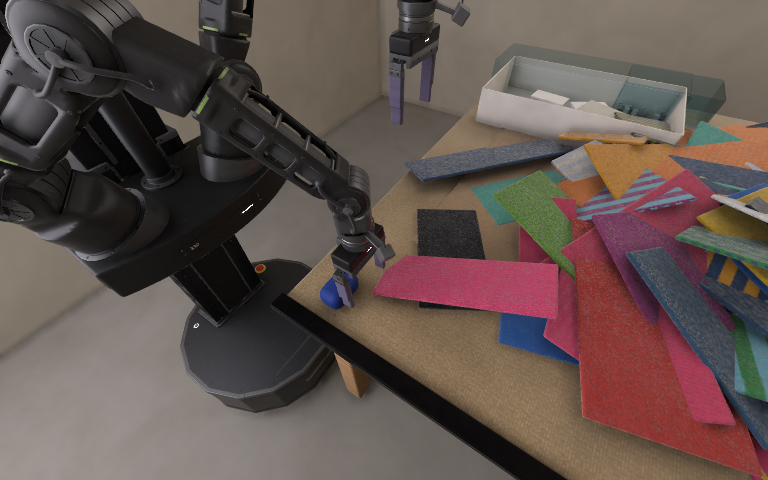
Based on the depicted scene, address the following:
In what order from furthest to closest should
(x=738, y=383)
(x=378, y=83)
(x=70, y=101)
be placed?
(x=378, y=83) → (x=738, y=383) → (x=70, y=101)

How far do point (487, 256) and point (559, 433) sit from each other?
15.07 inches

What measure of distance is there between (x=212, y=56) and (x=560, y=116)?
3.525 feet

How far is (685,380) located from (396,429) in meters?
0.931

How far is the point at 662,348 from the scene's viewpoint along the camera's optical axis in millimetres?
579

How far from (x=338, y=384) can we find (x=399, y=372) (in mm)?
818

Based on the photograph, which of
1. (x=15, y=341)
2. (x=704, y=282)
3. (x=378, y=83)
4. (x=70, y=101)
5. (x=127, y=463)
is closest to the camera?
(x=70, y=101)

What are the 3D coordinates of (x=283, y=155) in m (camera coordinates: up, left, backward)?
(0.114, 0.136, -0.420)

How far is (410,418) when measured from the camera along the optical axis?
3.962 ft

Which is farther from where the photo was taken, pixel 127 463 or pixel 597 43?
pixel 597 43

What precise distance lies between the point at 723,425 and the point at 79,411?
195.8cm

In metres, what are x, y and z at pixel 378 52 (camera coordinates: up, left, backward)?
(1.659, 0.049, -2.752)

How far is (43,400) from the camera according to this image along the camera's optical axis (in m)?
1.275

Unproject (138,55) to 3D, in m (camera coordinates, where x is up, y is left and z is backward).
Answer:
(0.186, 0.248, -0.314)

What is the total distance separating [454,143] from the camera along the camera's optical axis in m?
1.133

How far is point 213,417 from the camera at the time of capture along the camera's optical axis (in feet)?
4.012

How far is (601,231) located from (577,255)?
7.7 cm

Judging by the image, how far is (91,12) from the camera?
0.960 feet

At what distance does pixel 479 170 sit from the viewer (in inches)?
37.29

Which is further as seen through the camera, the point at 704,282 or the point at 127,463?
the point at 127,463

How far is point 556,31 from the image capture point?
2006mm

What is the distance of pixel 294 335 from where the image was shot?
117.6 cm
